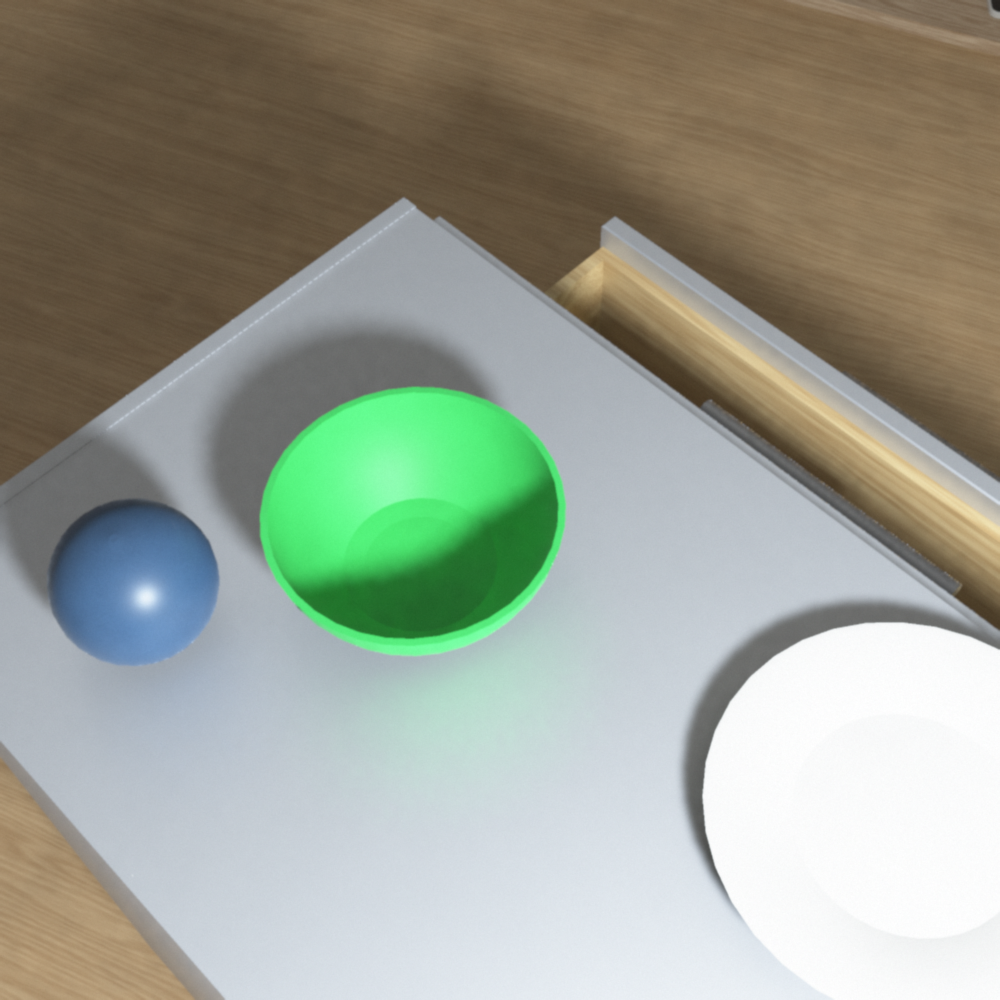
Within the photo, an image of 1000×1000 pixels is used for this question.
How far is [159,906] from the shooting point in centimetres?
55.2

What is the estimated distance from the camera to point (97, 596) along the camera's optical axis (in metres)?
0.557

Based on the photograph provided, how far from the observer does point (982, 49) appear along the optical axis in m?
1.588

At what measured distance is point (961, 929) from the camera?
0.537 m

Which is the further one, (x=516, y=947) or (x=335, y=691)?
(x=335, y=691)

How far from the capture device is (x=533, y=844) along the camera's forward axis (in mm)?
562

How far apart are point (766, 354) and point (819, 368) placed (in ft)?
0.114

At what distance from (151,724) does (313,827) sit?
3.23 inches

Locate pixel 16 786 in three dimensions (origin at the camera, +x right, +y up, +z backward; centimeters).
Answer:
(-38.2, -22.6, -115.3)

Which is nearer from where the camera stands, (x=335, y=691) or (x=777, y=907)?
(x=777, y=907)

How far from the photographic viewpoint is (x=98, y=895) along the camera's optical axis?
110.4 cm

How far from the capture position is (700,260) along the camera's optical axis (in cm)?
143.6

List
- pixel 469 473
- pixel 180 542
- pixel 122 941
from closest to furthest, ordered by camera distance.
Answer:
pixel 180 542 < pixel 469 473 < pixel 122 941

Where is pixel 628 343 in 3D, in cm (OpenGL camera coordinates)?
(8.3, 10.1, -94.2)

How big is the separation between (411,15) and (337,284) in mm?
1024

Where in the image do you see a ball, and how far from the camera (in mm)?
[133,582], 557 mm

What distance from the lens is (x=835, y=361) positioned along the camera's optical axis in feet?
4.477

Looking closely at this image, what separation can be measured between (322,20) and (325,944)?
51.69 inches
